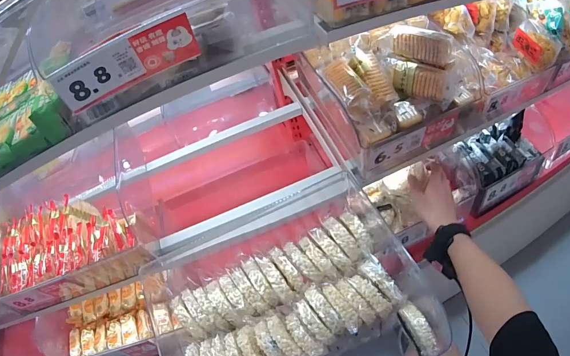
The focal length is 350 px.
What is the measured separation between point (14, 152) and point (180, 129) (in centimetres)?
87.5

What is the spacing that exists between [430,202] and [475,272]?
0.474 feet

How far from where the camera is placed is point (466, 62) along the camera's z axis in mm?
536

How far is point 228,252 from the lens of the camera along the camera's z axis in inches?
20.71

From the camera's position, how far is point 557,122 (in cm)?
75.3

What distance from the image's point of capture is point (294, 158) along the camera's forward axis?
97.7 centimetres

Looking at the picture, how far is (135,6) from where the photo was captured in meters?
0.661

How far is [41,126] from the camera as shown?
1.167 feet

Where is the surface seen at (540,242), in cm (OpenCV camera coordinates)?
(74.5, 19.3, 81.6)

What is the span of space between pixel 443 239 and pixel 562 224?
2.286 ft

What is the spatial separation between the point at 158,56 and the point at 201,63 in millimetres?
56

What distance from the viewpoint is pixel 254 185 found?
946mm

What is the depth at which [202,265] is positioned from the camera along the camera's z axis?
1.707 ft

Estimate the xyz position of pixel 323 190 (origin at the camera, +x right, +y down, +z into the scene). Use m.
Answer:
(0.062, 0.020, 0.559)

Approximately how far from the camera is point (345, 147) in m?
0.615

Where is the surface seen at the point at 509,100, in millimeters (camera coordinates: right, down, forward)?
(407, -139, 532)
